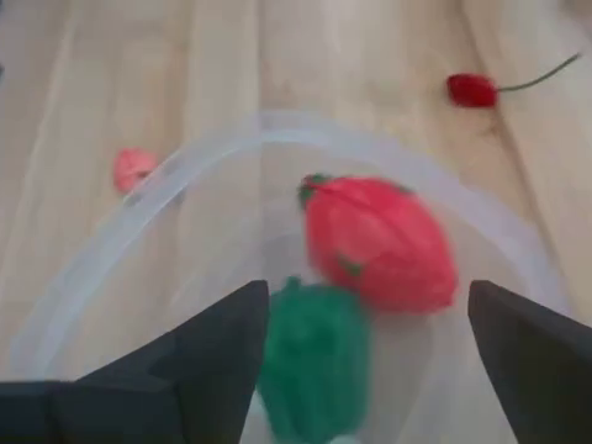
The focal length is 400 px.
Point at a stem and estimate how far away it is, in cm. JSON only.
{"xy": [575, 57], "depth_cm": 23.7}
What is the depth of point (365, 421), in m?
0.161
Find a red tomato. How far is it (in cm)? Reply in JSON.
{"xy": [378, 242], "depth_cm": 14.3}
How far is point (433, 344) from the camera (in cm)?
17.2
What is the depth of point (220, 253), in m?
0.198
